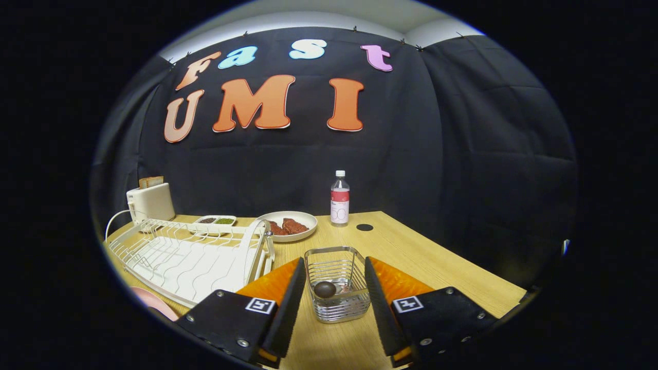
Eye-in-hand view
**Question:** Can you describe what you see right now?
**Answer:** My two gripper fingers are around a wire basket on a wooden table, with a white dish rack, a plate of reddish-brown food and a bottle nearby, and large colourful letters on a black curtain behind.

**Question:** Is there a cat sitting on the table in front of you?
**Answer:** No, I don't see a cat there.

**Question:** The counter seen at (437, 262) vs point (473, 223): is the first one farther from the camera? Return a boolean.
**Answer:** false

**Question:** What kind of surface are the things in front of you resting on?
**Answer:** They're resting on a light wooden tabletop.

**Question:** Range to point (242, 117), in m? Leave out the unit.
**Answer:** 0.572

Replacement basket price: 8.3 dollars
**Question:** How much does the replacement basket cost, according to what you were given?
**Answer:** 8.3 dollars

